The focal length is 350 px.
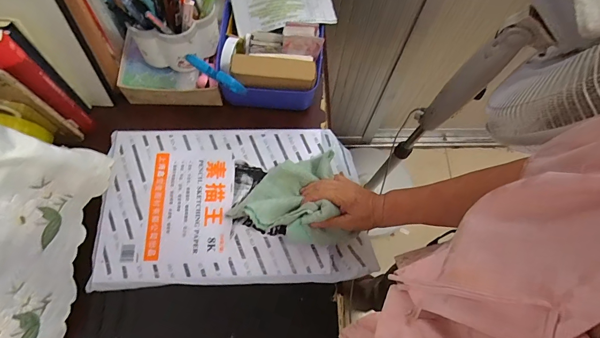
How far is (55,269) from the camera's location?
19.53 inches

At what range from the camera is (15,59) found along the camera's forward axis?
0.46 metres

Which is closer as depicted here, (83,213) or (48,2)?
(48,2)

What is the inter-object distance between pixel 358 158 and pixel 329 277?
0.95 meters

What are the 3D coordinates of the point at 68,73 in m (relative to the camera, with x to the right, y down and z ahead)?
(-0.382, -0.158, 0.570)

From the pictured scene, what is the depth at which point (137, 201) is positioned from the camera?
580 mm

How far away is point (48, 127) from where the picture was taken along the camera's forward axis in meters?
0.56

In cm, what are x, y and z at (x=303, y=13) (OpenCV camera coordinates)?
(0.6, -29.1, 64.6)

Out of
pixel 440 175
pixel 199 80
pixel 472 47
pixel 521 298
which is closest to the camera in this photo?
pixel 521 298

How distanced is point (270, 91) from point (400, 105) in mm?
771

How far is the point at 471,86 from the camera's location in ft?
2.18

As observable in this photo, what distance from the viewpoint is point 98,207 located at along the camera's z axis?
56.6 centimetres

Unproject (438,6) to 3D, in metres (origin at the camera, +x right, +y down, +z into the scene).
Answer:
(0.335, -0.393, 0.834)

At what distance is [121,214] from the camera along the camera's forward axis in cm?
57.2

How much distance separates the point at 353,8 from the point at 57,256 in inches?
31.38

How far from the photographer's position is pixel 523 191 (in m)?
0.26

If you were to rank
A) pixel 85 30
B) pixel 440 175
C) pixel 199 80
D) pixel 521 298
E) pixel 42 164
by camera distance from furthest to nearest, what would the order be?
pixel 440 175
pixel 199 80
pixel 85 30
pixel 42 164
pixel 521 298

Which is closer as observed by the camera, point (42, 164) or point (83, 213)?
point (42, 164)

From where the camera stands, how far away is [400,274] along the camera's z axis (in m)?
0.34

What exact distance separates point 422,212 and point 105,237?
0.49m

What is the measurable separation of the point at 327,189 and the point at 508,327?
0.34 meters

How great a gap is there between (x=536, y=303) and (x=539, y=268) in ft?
0.08

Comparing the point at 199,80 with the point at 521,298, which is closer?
the point at 521,298
